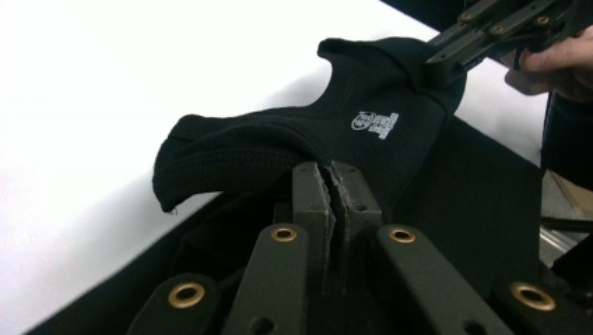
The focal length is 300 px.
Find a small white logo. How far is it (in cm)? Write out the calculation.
Position in the image: (376, 124)
Endpoints: (351, 124), (393, 126)
Size in pixels = sqrt((393 - 351)^2 + (126 - 124)^2) = 42 px
Actual size: about 2.4 cm
Depth = focal length * actual size / size in pixels = 300 * 2.4 / 42 = 17.1 cm
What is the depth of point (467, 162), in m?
0.29
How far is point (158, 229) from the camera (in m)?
0.17
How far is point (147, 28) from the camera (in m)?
0.29
